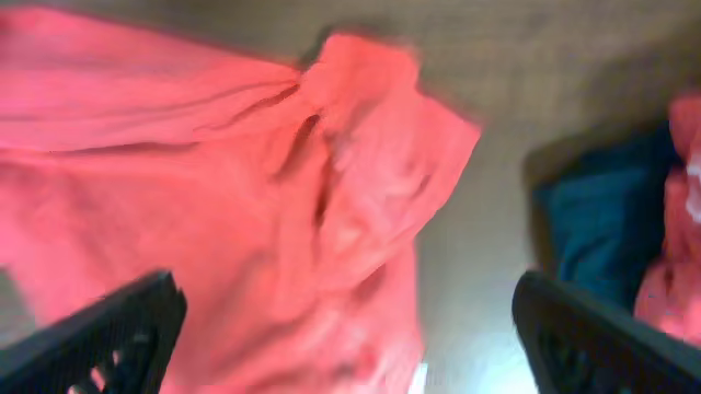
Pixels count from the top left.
### Estimate the camera's range to the point at [460, 116].
12.3 inches or so.

### How far into the scene is the point at [298, 253], counting from the camera?
Its depth is about 13.5 inches.

### Estimate how far from the lens the point at [285, 31] is.
It's about 13.2 inches away.

